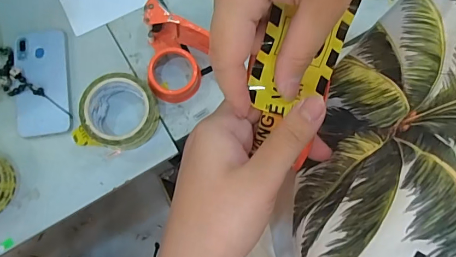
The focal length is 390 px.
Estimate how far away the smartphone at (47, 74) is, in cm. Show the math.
Opposite edges: (38, 32), (44, 135)
Actual span across the line of sight ≈ 15.1 cm
Apparent span = √((44 - 38)² + (135 - 32)²) = 103 px
Depth = focal length × actual span / apparent span = 390 × 15.1 / 103 = 57.2 cm
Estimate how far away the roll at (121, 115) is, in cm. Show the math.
Opposite edges: (78, 111), (159, 111)
Actual span across the line of sight ≈ 11.3 cm
Apparent span = 159 - 78 = 81 px
Depth = focal length × actual span / apparent span = 390 × 11.3 / 81 = 54.4 cm
